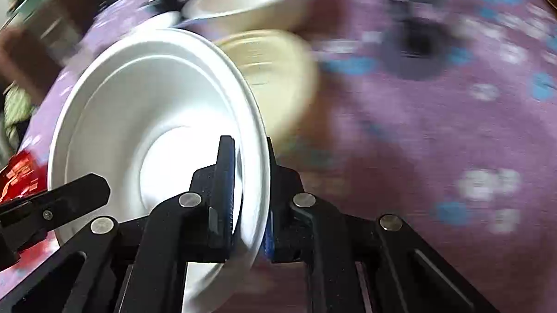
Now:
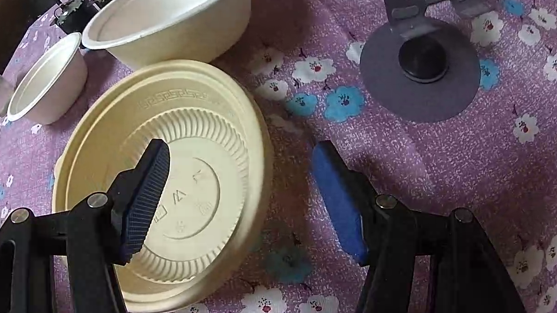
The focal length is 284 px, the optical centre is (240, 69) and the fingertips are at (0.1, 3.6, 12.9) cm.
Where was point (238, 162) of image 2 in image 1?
[291, 94]
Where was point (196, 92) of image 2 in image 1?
[267, 52]
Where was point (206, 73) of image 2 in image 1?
[277, 39]
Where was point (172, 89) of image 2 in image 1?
[251, 50]
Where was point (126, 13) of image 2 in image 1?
out of view
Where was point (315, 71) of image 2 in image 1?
[345, 47]
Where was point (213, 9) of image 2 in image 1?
[284, 1]
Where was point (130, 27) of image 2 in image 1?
[227, 6]
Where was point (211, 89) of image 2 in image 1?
[279, 49]
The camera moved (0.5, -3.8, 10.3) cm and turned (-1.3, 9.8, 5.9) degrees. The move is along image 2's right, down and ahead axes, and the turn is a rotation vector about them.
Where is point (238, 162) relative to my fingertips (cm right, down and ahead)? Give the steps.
Match in image 1: (291, 94)
Lens distortion: small
Corrected for the turn = (291, 94) rotated by (1.3, -9.8, -5.9) degrees = (244, 84)
Disparity in y = 84 - 162 = -78 px
Pixels from centre = 84 - 69 = 15 px
Depth = (focal length · move down - pixels from centre · move ahead) / disparity = (284 · (-3.8) - 15 · 10.3) / (-78) = (-1079.2 - 154.5) / (-78) = -1233.7 / (-78) = 15.8 cm
Right of the camera = (x - centre x) · depth / focal length = (238 - 240) · 15.8 / 284 = -0.1 cm
Down from the camera = (y - centre y) · depth / focal length = (162 - 69) · 15.8 / 284 = 5.2 cm
Offset = (right, down, depth) - fingertips = (-0.1, 5.2, 15.8) - (0.1, 3.6, 12.9) = (-0.2, 1.6, 2.9) cm
Would closing now pinch that exact spot? no
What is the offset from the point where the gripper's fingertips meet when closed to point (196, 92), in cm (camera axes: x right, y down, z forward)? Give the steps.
Match in image 1: (267, 52)
Lens distortion: small
Corrected for the turn = (267, 52) rotated by (1.3, -9.8, -5.9) degrees = (216, 45)
Disparity in y = 45 - 92 = -47 px
Pixels from centre = 45 - 69 = -24 px
Depth = (focal length · move down - pixels from centre · move ahead) / disparity = (284 · (-3.8) - (-24) · 10.3) / (-47) = (-1079.2 - (-247.2)) / (-47) = -832 / (-47) = 17.7 cm
Right of the camera = (x - centre x) · depth / focal length = (196 - 240) · 17.7 / 284 = -2.7 cm
Down from the camera = (y - centre y) · depth / focal length = (92 - 69) · 17.7 / 284 = 1.4 cm
Offset = (right, down, depth) - fingertips = (-2.7, 1.4, 17.7) - (0.1, 3.6, 12.9) = (-2.8, -2.2, 4.8) cm
Would closing now pinch that exact spot? no
